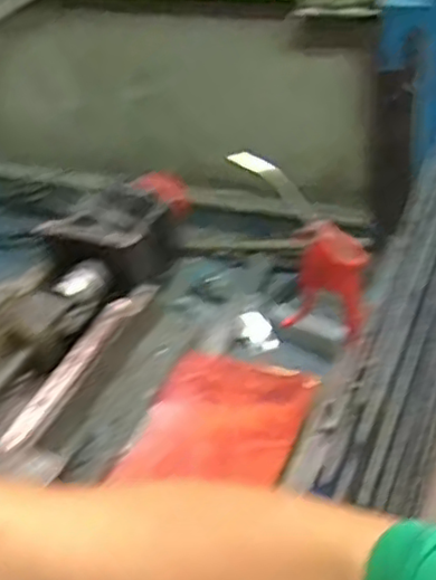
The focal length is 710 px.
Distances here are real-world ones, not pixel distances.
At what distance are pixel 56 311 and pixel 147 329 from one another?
0.09 m

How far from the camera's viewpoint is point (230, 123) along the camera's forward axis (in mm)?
921

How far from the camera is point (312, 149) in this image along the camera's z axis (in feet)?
2.88

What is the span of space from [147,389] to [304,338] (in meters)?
0.19

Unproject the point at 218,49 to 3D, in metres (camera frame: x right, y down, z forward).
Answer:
(0.002, -0.284, 0.859)

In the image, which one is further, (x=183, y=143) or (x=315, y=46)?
(x=183, y=143)

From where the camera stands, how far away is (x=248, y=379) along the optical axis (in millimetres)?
710

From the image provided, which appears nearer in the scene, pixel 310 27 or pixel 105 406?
pixel 105 406

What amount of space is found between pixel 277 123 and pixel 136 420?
0.41 meters

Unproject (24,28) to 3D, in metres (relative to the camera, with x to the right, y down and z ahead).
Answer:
(-0.248, -0.335, 0.955)

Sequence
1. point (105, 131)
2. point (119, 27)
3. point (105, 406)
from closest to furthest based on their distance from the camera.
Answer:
point (105, 406) < point (119, 27) < point (105, 131)

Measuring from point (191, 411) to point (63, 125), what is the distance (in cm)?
51.5

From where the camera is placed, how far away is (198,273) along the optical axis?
0.91 meters

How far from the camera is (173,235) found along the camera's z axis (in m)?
0.90

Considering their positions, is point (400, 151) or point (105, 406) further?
point (400, 151)

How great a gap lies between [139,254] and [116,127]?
0.29 meters

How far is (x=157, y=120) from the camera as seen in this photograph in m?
0.96

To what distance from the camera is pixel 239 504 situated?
320 millimetres

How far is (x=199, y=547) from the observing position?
0.32 meters

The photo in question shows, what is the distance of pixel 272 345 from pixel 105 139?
1.318 ft

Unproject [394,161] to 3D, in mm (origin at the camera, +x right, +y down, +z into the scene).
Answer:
(205, -149, 817)

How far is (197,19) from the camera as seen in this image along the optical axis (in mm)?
847

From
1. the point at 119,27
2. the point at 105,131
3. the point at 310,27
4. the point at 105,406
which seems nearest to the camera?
the point at 105,406
